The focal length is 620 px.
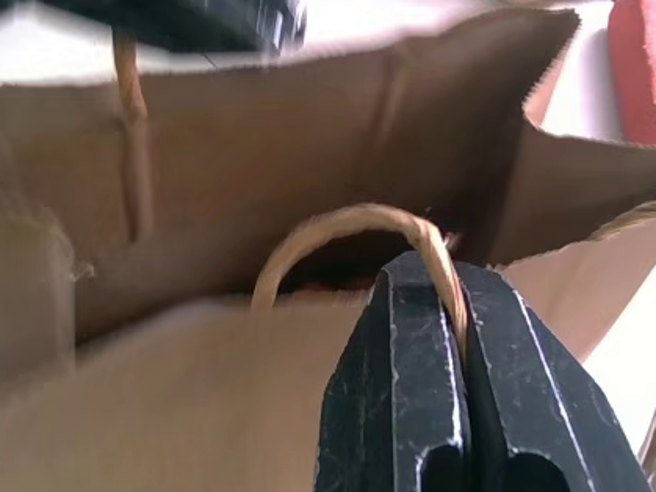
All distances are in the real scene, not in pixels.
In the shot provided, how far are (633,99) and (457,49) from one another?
27.4cm

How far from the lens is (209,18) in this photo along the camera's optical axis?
0.110 metres

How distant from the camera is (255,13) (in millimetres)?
112

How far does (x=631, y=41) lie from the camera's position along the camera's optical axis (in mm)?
430

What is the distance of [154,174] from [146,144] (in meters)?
0.011

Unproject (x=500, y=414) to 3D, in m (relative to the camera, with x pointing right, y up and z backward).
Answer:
(0.017, -0.017, -0.061)

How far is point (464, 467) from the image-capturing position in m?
0.061

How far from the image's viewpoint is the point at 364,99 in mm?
191

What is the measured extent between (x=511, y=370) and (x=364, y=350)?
0.65 inches

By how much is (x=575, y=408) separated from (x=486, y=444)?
0.39 inches

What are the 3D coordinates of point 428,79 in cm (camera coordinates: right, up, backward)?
(3.2, 5.3, -19.1)

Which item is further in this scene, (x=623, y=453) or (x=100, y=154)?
(x=100, y=154)

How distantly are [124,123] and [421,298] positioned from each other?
116 millimetres

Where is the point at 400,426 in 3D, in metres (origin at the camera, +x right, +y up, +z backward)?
(0.007, -0.017, -0.060)

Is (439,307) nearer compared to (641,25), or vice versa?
(439,307)

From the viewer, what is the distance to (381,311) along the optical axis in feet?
0.247

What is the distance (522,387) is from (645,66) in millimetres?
400

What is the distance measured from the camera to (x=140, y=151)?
172mm

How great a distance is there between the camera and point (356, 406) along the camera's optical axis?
0.214ft

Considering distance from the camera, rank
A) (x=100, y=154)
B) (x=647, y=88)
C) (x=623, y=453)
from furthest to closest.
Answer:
1. (x=647, y=88)
2. (x=100, y=154)
3. (x=623, y=453)

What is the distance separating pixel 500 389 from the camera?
0.208 feet

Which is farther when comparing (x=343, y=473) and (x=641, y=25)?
(x=641, y=25)

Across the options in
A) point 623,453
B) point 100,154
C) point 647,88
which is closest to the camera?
point 623,453
